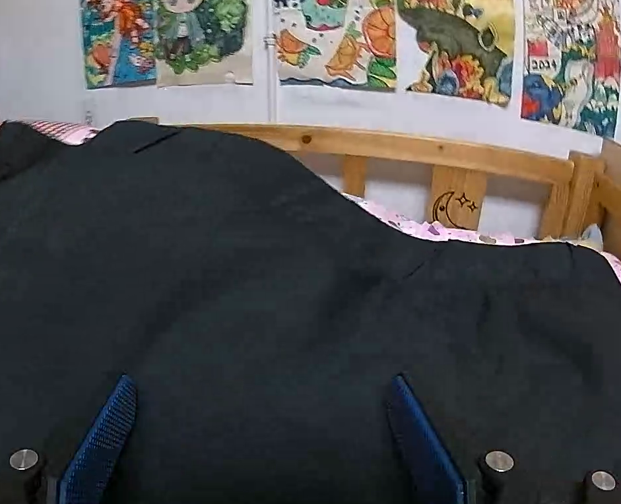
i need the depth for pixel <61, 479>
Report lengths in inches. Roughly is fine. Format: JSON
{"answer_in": 2}
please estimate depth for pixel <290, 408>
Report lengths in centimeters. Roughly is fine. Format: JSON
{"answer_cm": 11}
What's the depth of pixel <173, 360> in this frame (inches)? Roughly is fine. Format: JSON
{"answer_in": 5}
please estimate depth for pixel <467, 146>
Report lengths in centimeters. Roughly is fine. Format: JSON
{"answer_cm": 77}
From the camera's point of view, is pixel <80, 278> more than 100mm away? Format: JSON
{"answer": true}
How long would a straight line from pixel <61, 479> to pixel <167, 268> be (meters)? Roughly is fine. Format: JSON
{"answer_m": 0.10}
